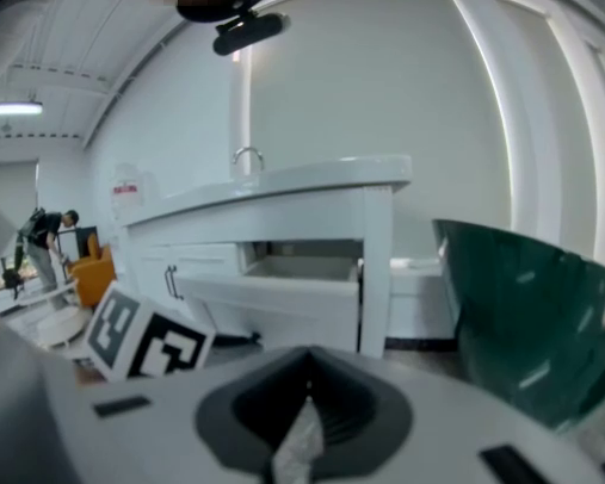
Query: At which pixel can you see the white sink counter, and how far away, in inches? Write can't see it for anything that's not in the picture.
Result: column 279, row 187, 14 inches
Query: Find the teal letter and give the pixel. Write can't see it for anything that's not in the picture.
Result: can't see it
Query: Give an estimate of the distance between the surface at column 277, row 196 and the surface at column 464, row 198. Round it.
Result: approx. 38 inches
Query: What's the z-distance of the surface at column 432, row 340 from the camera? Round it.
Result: approx. 28 inches
